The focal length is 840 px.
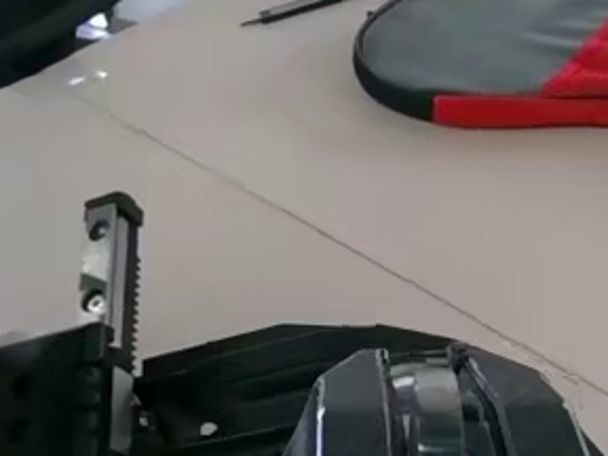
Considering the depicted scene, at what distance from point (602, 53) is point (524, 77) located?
0.042 metres

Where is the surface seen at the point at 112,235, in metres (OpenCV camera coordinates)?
(-0.042, 0.002, 0.187)

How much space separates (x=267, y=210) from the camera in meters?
0.405

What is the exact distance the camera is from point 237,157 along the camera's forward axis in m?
0.458

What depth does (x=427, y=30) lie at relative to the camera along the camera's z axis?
0.495 meters

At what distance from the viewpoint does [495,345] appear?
0.966 feet

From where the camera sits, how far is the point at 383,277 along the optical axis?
13.43 inches

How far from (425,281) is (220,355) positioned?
17.3 cm

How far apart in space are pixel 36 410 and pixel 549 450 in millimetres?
116

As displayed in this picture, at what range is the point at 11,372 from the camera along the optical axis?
16.4 cm

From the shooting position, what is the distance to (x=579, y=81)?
0.411 m

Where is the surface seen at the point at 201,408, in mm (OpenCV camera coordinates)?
(-21, 37, 170)

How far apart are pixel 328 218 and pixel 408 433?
1.040ft

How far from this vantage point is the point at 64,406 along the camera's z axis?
0.514 ft

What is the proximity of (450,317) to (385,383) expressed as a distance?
9.30 inches

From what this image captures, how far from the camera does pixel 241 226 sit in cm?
39.9

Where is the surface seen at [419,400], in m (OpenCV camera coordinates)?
(0.011, 0.016, 0.075)
